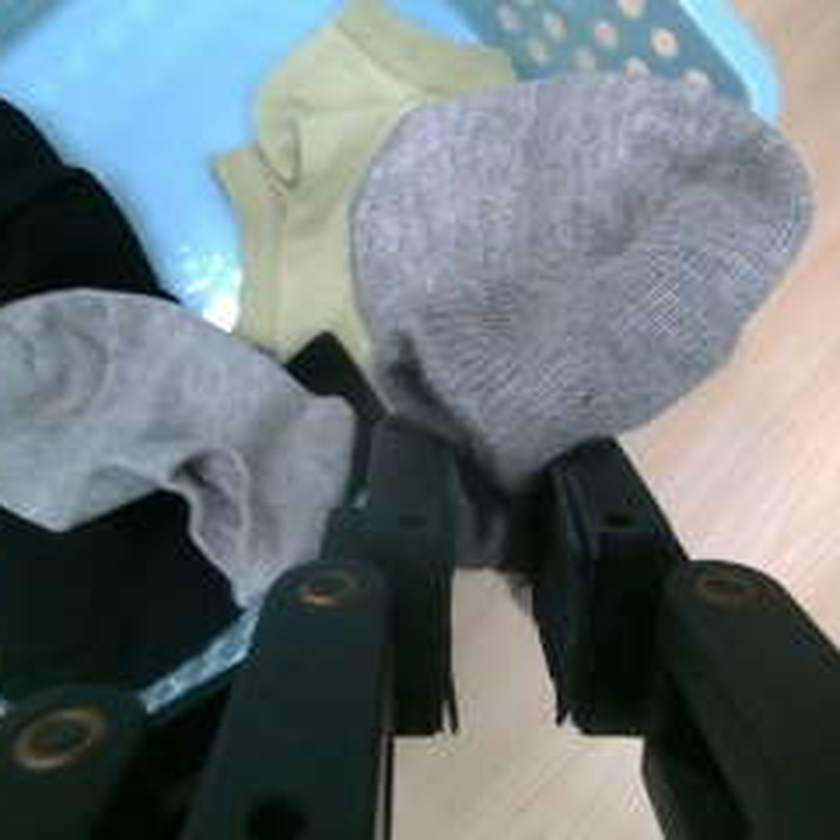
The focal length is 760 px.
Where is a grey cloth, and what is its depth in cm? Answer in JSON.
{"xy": [117, 404], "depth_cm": 23.9}
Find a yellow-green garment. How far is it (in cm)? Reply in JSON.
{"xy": [372, 64], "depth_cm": 26.8}
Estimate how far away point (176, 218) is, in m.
0.26
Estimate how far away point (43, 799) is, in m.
0.05
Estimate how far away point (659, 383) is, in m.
0.10
